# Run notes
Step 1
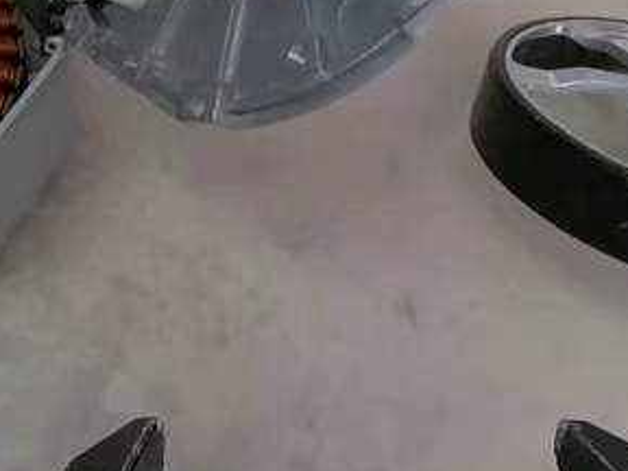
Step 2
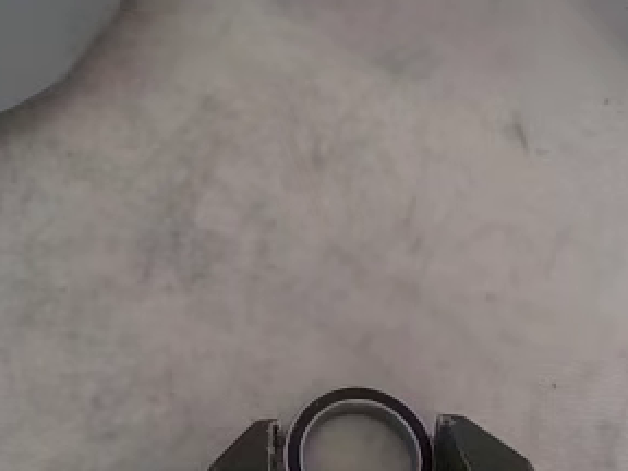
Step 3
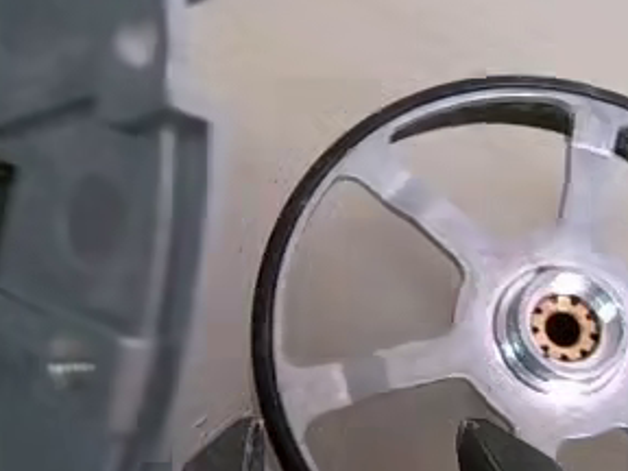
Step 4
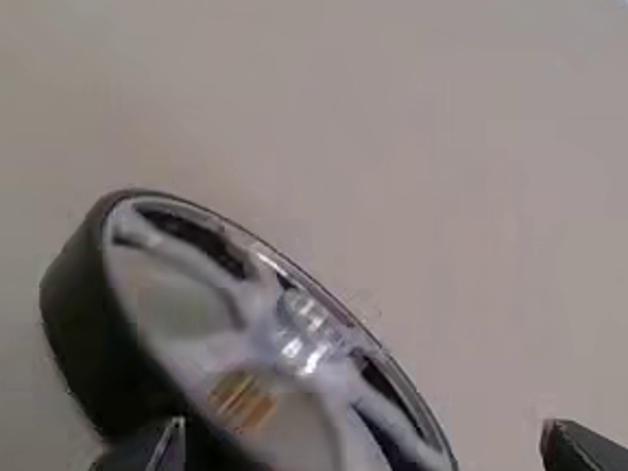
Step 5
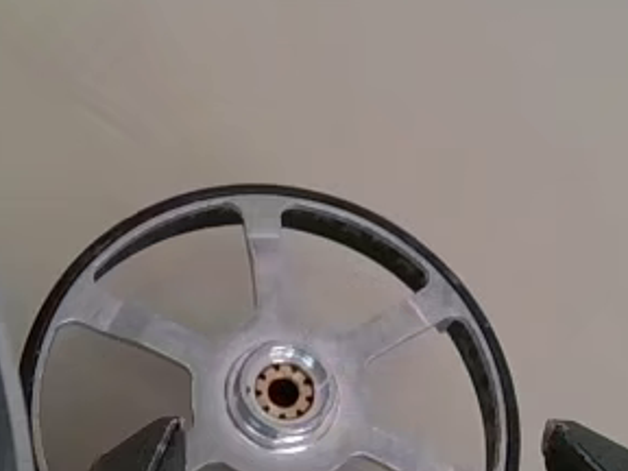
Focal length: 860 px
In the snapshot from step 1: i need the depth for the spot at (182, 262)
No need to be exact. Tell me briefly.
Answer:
Depth: 16 cm.
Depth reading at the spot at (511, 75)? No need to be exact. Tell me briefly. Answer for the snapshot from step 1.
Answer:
I'd estimate 17 cm.
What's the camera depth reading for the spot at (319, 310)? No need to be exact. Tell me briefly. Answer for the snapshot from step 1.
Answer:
Depth: 16 cm.
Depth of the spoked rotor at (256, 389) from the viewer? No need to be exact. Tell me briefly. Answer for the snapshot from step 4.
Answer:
Looks like 18 cm.
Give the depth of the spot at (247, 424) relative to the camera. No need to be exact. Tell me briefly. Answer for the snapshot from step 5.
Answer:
The spot at (247, 424) sits about 12 cm away.
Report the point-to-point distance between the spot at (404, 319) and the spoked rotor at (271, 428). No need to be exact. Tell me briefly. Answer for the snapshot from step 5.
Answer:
3 cm
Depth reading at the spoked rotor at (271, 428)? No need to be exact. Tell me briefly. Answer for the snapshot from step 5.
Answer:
About 12 cm.
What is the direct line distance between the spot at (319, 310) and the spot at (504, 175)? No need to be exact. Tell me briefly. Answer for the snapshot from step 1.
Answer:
Somewhere around 4 cm.
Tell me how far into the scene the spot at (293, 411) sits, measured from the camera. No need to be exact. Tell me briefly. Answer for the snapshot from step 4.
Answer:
It's 18 cm away.
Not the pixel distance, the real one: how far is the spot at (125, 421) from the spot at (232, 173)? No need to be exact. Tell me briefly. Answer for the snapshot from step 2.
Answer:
4 cm or so.
